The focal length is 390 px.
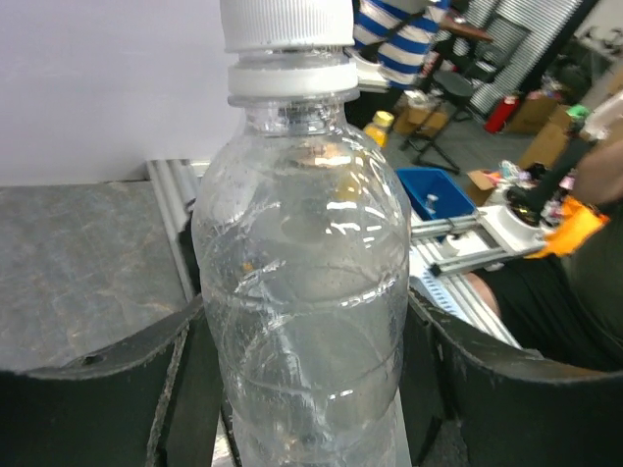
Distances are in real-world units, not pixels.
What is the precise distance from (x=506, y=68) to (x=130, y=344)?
4.473 metres

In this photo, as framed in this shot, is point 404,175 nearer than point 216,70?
No

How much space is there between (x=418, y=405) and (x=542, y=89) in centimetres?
457.3

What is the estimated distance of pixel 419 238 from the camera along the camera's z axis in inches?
35.08

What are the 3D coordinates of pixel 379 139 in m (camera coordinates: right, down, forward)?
(0.142, -0.197, 0.807)

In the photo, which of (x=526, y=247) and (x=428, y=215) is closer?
(x=526, y=247)

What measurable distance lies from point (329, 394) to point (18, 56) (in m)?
0.706

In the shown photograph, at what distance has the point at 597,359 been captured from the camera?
0.883 meters

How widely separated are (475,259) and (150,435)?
3.038 feet

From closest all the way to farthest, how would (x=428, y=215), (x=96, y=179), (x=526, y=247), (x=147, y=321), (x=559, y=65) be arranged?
(x=147, y=321) → (x=96, y=179) → (x=526, y=247) → (x=428, y=215) → (x=559, y=65)

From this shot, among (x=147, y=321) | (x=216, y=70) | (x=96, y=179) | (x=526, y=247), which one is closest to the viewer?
(x=147, y=321)

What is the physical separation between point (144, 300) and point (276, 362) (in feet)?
1.800

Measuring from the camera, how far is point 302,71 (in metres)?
0.083

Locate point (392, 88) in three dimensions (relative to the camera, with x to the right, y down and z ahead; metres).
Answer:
(0.315, -0.559, 1.477)

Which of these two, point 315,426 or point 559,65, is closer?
point 315,426

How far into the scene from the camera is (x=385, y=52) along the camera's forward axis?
1.343m

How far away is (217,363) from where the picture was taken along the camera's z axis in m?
0.109

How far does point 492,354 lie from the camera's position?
7.5 cm

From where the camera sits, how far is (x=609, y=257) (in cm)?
85.5

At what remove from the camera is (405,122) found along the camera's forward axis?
2.999m

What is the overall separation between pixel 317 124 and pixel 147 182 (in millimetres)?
737

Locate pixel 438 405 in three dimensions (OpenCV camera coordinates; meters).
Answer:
(0.028, 0.038, 0.083)

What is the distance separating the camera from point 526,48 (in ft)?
11.865
